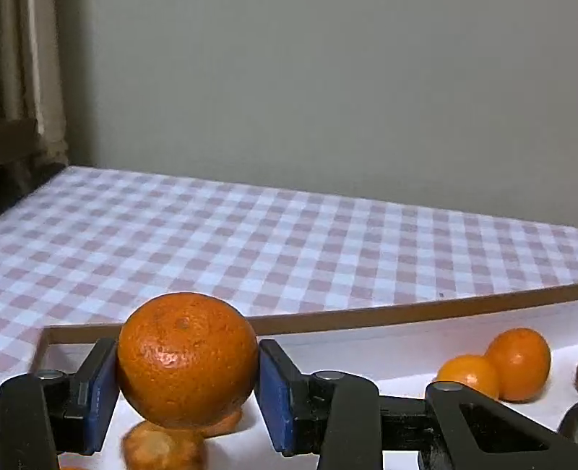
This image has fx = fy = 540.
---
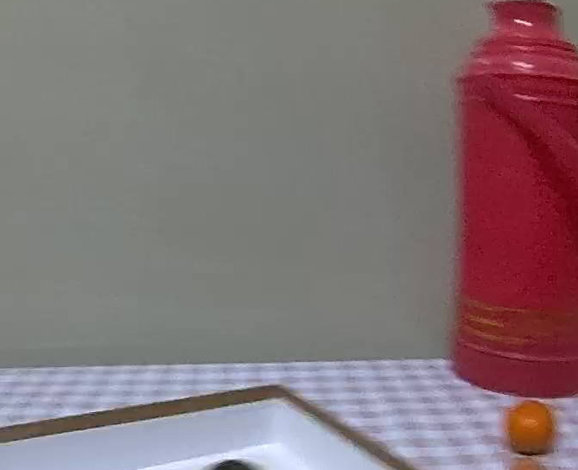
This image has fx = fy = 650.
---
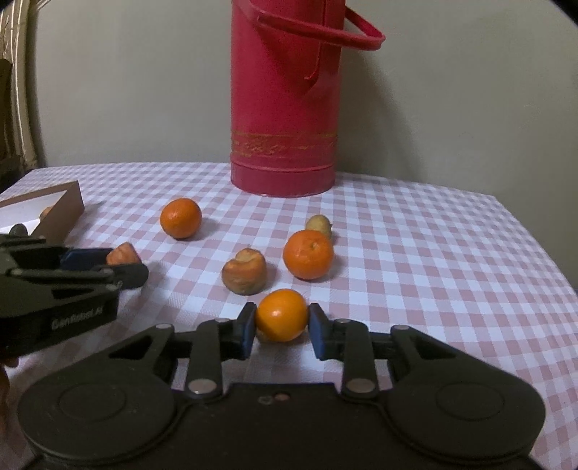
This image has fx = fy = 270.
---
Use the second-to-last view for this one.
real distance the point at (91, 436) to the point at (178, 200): 331 mm
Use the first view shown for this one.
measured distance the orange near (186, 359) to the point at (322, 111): 440 mm
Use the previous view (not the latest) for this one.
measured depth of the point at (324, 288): 685 mm
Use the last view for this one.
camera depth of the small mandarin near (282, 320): 128 mm
